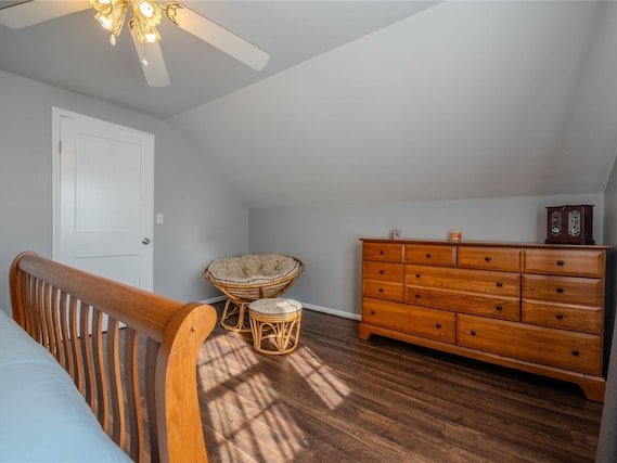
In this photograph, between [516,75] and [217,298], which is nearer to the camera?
[516,75]

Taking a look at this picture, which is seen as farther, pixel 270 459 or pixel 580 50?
pixel 580 50

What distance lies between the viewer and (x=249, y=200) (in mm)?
4185

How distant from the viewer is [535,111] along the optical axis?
204 cm

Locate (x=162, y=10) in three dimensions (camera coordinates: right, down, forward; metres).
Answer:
(-0.68, -1.03, 1.37)

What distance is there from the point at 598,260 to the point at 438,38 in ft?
5.44

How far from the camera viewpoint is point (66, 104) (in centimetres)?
253

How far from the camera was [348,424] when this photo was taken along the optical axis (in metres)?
1.62

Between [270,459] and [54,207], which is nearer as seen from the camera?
[270,459]

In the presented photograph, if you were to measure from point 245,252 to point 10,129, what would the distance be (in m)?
2.76

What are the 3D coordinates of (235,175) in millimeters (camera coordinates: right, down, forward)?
(-937, -717, 3810)

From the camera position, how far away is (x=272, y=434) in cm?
152

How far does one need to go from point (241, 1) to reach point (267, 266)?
8.88 ft

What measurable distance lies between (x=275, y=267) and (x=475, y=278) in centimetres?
213

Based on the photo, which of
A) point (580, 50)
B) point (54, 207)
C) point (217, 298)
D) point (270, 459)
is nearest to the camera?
point (270, 459)

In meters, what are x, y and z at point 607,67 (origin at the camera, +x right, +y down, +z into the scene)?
(1.60, -0.88, 1.72)

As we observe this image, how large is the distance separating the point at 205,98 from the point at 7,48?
1.35 meters

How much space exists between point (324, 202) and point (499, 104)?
1.95 meters

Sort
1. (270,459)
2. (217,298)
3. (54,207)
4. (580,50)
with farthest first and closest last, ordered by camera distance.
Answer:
1. (217,298)
2. (54,207)
3. (580,50)
4. (270,459)

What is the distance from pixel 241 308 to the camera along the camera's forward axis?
307 cm

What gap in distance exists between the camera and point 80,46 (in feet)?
6.33

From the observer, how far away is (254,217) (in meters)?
4.34

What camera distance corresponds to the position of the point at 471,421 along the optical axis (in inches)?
66.2
